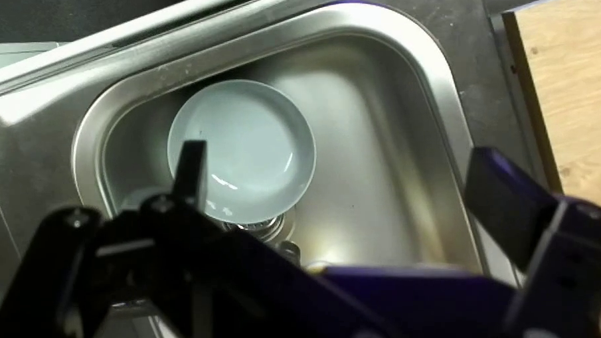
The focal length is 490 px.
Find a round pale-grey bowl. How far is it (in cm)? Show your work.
Pixel: (250, 141)
Edges: (195, 94), (291, 208)
Apparent size = sqrt((291 - 195)**2 + (208 - 94)**2) = 149 px
Physical size ~ 18.3 cm
Depth = focal length * physical size / apparent size = 490 * 18.3 / 149 = 60.2 cm
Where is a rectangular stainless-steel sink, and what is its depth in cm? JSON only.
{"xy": [379, 161], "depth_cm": 63.3}
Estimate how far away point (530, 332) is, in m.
0.071
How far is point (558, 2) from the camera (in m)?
0.440
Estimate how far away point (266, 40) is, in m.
0.468
